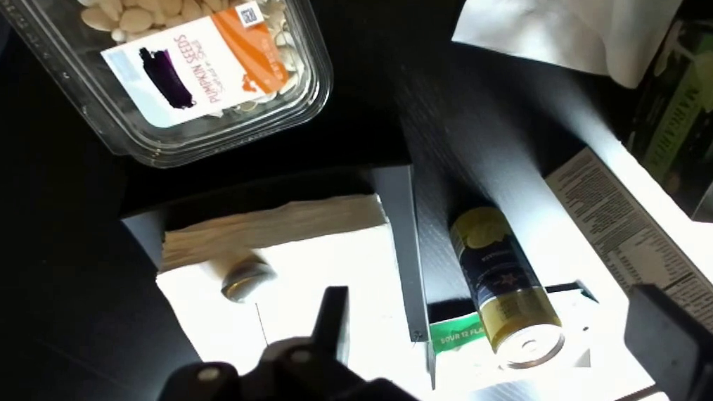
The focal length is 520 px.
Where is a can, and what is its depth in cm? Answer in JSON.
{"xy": [503, 266], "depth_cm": 41.1}
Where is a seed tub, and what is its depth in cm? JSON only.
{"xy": [242, 134], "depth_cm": 31.8}
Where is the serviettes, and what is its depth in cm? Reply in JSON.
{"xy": [348, 266], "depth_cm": 37.1}
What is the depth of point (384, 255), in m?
0.370
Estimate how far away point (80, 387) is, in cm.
54.5
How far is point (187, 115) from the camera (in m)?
0.305
